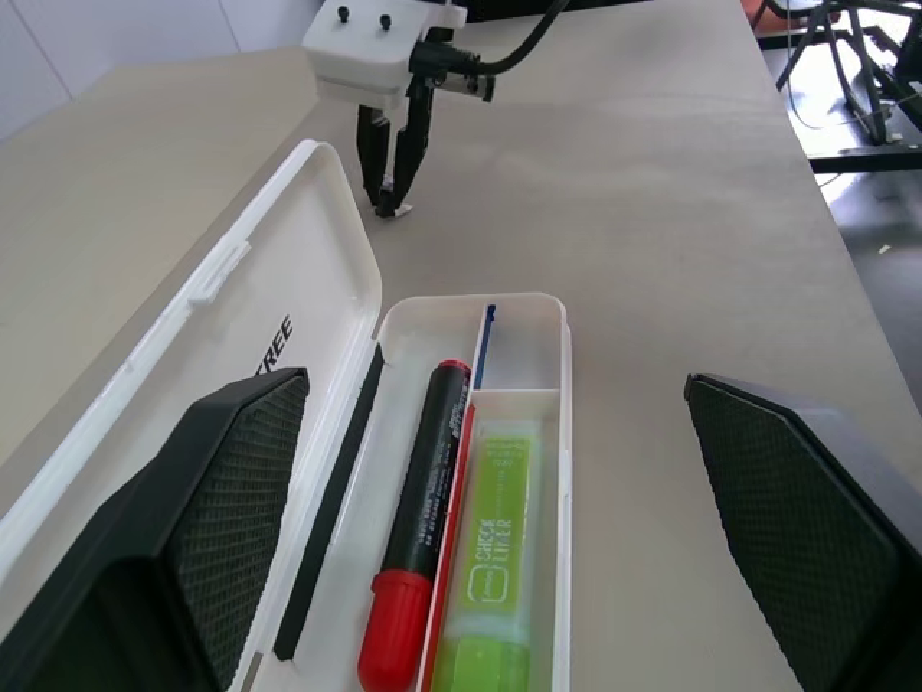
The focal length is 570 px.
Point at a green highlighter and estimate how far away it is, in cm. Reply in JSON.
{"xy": [481, 656], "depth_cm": 14.2}
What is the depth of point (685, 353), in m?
0.22
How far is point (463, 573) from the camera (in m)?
0.16
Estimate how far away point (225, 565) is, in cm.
6.7
